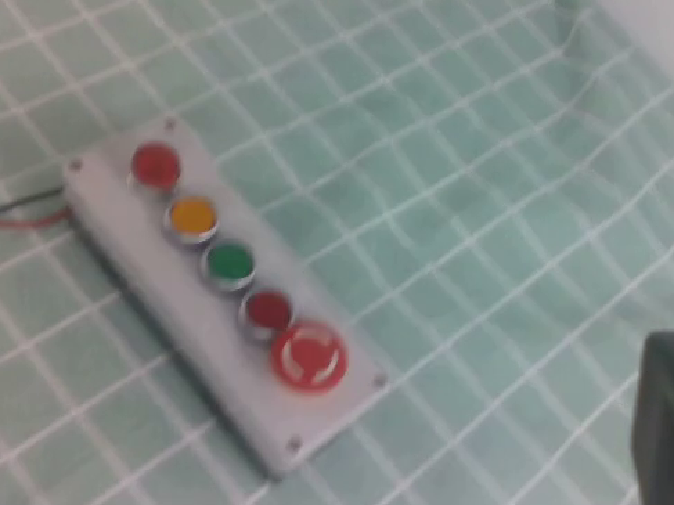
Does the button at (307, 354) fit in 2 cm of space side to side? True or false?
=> false
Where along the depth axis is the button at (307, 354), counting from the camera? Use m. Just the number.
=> 0.443
